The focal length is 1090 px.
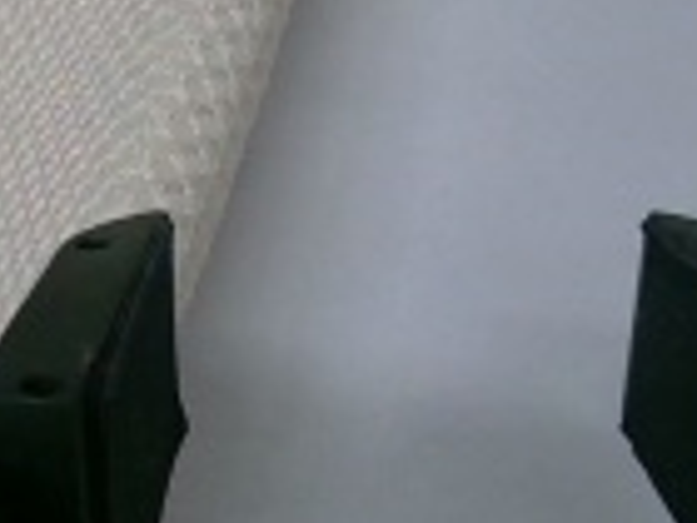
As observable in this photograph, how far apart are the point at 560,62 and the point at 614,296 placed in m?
0.048

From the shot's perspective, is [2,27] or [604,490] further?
[2,27]

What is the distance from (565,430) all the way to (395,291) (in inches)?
1.21

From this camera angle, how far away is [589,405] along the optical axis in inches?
5.45

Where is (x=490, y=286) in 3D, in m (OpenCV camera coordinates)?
(0.020, 0.003, 0.151)

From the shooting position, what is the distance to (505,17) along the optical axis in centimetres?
18.6

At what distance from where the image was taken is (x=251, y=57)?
0.536 feet

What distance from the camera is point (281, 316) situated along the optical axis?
0.150 metres

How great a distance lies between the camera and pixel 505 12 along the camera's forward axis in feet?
0.613

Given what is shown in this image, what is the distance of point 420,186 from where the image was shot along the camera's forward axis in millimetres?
163

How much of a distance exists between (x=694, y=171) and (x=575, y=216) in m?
0.020

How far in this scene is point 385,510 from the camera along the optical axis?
13.1cm

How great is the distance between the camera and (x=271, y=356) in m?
0.146

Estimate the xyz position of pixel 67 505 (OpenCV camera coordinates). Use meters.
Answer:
(-0.019, 0.017, 0.073)

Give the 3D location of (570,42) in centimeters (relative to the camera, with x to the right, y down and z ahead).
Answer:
(3.7, -3.6, 18.1)

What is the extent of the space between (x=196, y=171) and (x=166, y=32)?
33 millimetres

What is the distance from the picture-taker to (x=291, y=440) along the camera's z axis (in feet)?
0.453

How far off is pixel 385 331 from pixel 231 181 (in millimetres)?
32
